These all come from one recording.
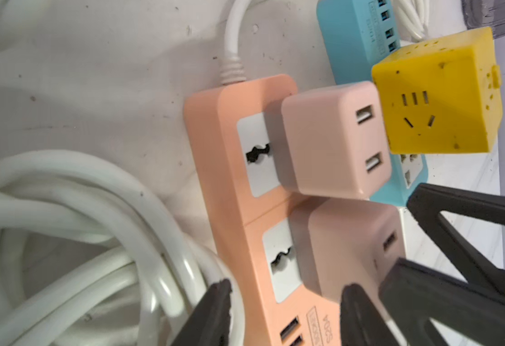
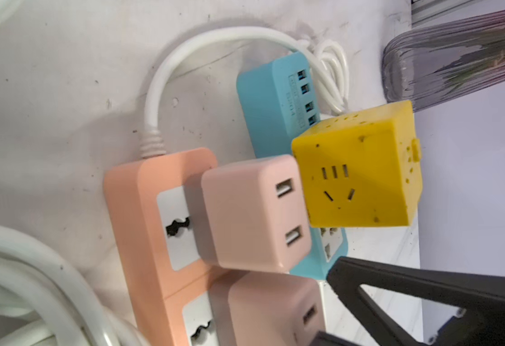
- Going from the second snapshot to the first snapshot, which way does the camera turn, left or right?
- left
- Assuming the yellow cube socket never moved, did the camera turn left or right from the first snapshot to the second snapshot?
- right
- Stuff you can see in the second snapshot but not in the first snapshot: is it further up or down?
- up
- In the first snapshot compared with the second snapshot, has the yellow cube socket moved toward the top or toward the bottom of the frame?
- toward the top
